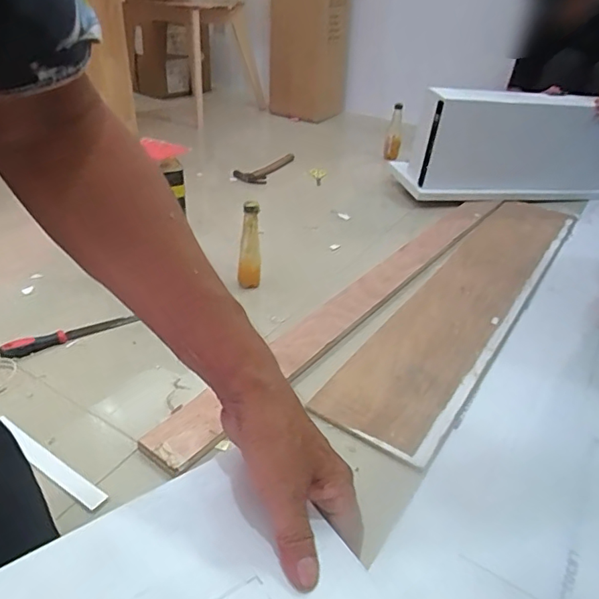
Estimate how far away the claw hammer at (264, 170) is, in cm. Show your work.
Opposite edges: (232, 176), (294, 157)
True size parallel to the image plane: about 21.6 cm
Apparent size = sqrt((294 - 232)^2 + (176 - 157)^2) = 65 px
Focal length: about 510 px
Depth = focal length * true size / apparent size = 510 * 21.6 / 65 = 169.5 cm
